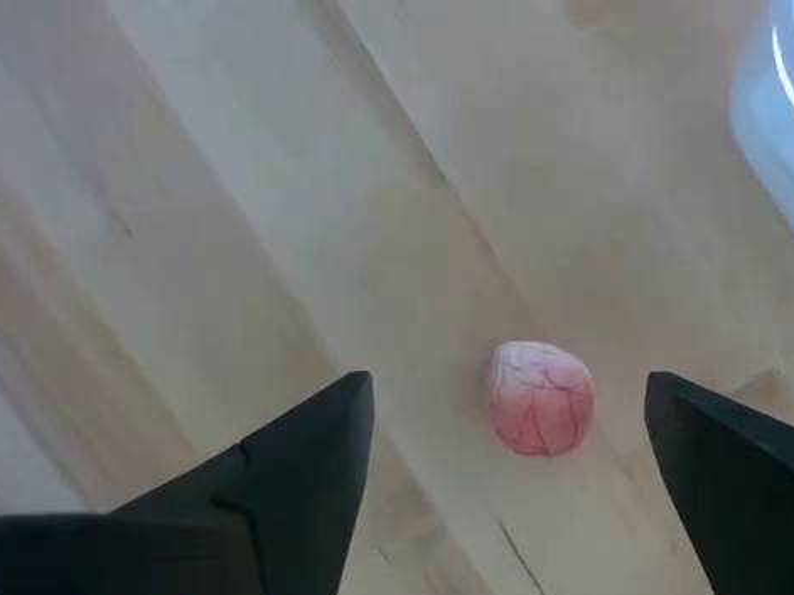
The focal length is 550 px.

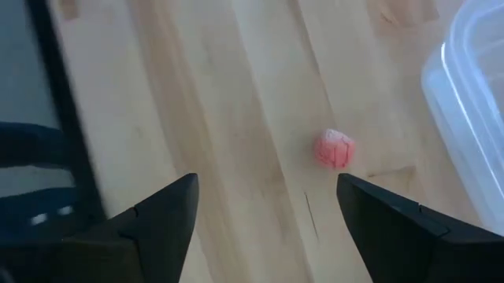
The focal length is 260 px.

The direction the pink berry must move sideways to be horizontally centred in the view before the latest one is left.
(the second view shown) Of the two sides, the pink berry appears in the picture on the right.
